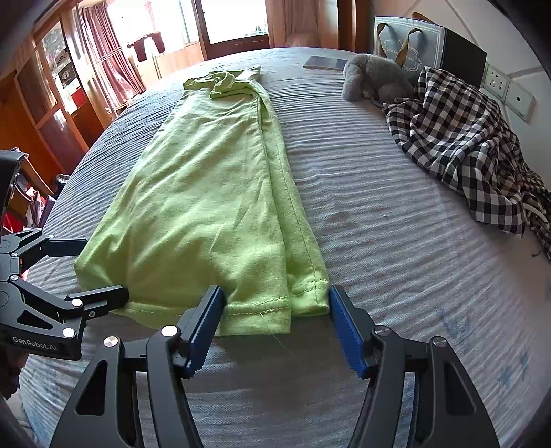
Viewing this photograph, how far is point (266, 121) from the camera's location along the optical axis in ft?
0.763

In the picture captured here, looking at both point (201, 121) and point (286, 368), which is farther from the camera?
point (201, 121)

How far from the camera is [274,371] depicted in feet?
0.330

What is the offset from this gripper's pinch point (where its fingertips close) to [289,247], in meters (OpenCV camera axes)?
(0.009, -0.028, 0.005)

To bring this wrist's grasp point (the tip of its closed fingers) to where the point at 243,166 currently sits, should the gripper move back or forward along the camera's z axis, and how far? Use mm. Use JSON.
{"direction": "forward", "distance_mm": 57}

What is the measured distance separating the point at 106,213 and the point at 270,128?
201 mm

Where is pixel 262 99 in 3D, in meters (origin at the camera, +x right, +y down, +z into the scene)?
(-0.017, -0.192, 0.260)

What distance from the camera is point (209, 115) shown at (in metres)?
0.266

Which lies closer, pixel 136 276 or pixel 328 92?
pixel 136 276

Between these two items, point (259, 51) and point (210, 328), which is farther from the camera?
point (259, 51)

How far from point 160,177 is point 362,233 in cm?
19.1

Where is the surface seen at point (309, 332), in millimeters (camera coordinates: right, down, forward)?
(20, 57, 112)

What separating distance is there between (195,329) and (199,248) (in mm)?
63

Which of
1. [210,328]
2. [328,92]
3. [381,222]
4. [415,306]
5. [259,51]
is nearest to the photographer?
[210,328]

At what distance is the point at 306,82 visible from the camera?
0.332 meters

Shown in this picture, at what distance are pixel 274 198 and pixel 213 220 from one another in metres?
0.048

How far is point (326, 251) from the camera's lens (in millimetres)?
139

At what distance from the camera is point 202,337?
7.8cm

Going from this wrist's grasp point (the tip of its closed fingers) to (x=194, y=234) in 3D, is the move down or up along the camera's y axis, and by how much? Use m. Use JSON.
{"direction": "up", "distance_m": 0.036}

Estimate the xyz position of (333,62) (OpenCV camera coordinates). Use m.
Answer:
(0.174, -0.497, 0.449)

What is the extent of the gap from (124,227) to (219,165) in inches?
4.14

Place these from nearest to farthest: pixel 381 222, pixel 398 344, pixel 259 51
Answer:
pixel 398 344
pixel 381 222
pixel 259 51

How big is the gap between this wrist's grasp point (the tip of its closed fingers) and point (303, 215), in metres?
0.057

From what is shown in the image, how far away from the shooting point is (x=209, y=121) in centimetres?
25.9

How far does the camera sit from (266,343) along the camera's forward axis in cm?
11.0

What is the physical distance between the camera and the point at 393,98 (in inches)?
9.05

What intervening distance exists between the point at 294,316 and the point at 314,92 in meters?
0.340
